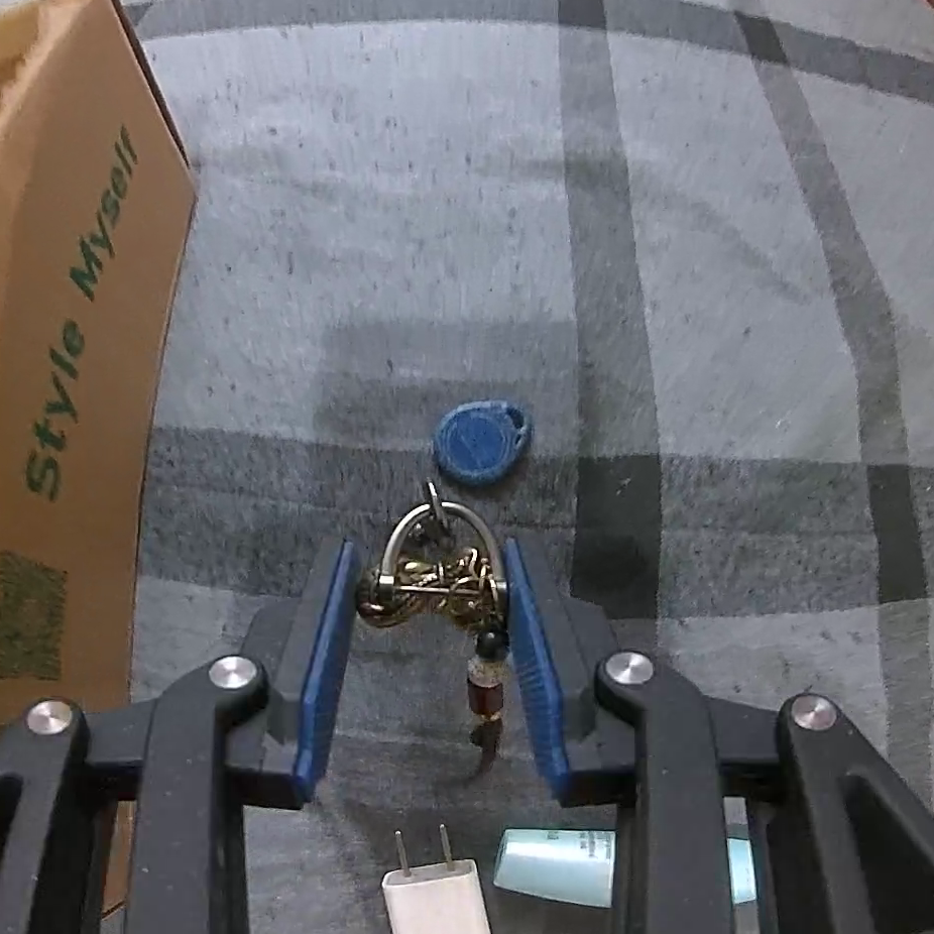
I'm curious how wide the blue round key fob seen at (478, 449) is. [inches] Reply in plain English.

Edge to edge, the blue round key fob seen at (478, 449) spans 1.3 inches.

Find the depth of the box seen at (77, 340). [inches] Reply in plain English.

The range from the camera to the box seen at (77, 340) is 6.3 inches.

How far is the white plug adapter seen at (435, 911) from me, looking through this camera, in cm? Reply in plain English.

From the lens, the white plug adapter seen at (435, 911) is about 12.8 centimetres away.

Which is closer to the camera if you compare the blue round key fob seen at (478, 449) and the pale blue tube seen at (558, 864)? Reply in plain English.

From the camera's viewpoint, the closer of the blue round key fob seen at (478, 449) and the pale blue tube seen at (558, 864) is the pale blue tube.

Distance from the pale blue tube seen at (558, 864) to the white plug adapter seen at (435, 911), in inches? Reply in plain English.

The estimated distance from the pale blue tube seen at (558, 864) to the white plug adapter seen at (435, 911) is 1.5 inches.

